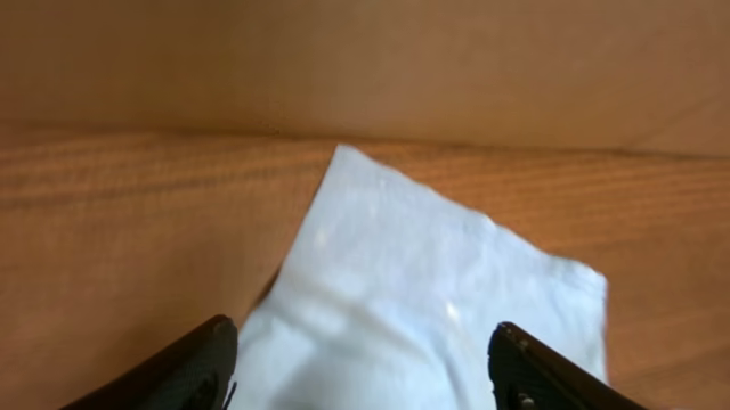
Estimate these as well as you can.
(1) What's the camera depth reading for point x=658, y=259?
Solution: approx. 0.282 metres
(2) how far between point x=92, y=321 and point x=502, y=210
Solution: approx. 0.243 metres
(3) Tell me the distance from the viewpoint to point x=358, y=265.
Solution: approx. 0.213 metres
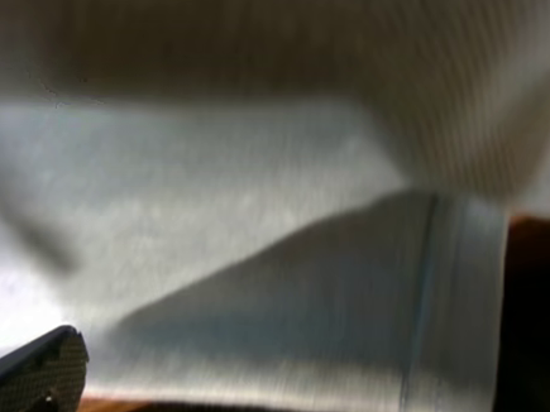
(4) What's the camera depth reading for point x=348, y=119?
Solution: approx. 0.077 metres
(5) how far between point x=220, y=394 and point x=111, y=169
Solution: approx. 0.072 metres
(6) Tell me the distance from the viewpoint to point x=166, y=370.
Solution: approx. 0.121 metres
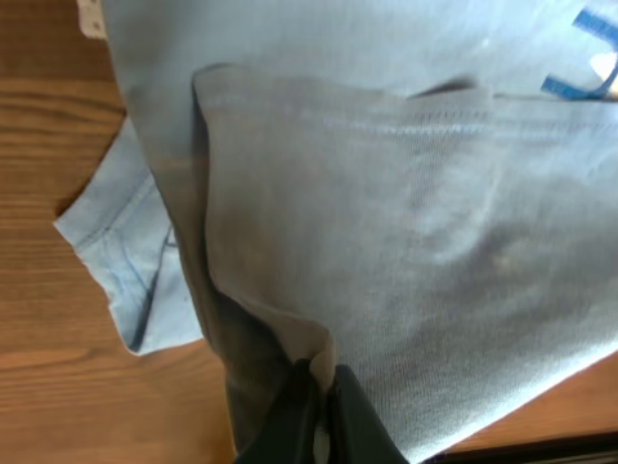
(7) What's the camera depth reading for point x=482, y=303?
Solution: approx. 0.207 metres
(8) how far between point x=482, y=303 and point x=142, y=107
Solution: approx. 0.178 metres
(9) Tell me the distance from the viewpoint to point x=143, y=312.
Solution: approx. 0.232 metres
